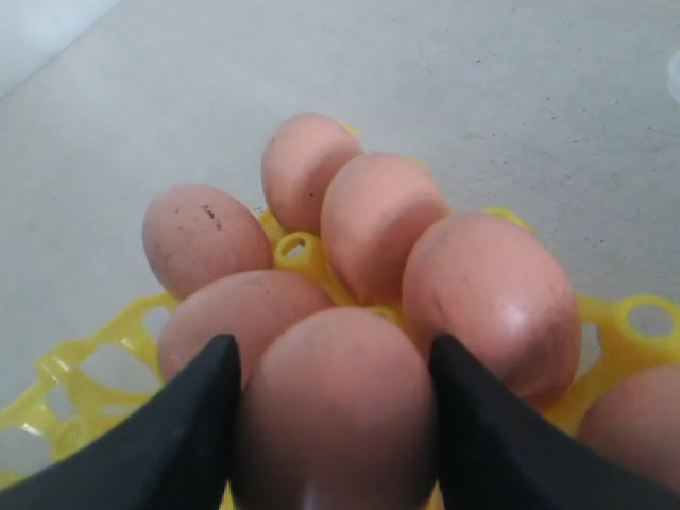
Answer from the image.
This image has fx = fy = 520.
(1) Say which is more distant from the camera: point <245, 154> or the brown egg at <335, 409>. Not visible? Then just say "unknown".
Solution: Point <245, 154>.
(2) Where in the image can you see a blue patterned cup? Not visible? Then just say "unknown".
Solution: unknown
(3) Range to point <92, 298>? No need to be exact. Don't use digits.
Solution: Thirty centimetres.
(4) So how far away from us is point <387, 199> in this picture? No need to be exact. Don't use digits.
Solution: Fifteen centimetres.
